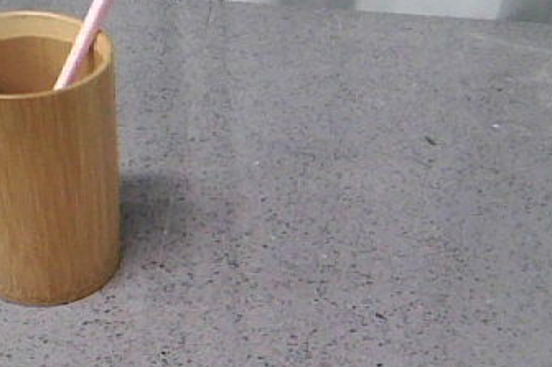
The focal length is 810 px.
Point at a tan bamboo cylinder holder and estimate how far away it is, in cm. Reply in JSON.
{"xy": [30, 147], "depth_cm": 35.3}
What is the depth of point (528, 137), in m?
0.563
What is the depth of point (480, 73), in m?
0.626
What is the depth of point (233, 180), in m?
0.514
